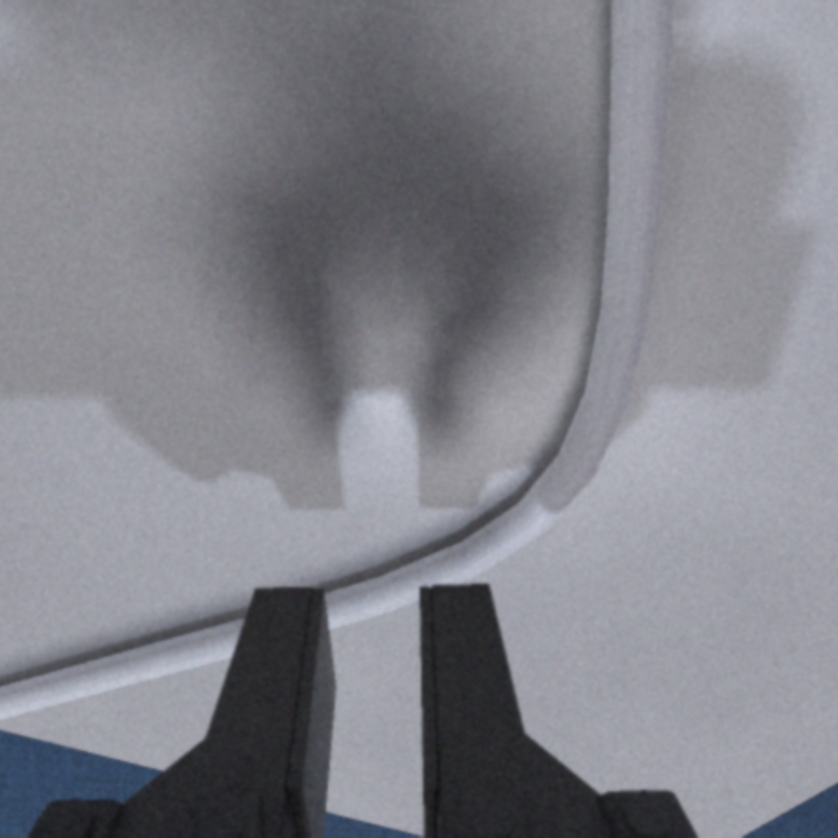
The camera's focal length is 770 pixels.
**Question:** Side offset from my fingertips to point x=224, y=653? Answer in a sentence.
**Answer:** The lateral shift required before the jaws line up with point x=224, y=653 is 1.2 inches to the left.

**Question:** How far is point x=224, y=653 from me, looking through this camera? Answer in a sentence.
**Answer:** The estimated depth of point x=224, y=653 from the camera is 5.8 inches.

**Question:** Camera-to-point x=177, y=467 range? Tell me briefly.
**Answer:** The depth at point x=177, y=467 is 5.0 inches.

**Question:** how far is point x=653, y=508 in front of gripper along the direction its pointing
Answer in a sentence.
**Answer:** Along the tool axis, point x=653, y=508 sits beyond the tool tip by 1.1 inches.

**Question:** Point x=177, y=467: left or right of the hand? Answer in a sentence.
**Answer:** In the photo, point x=177, y=467 is found to the left of the gripper.

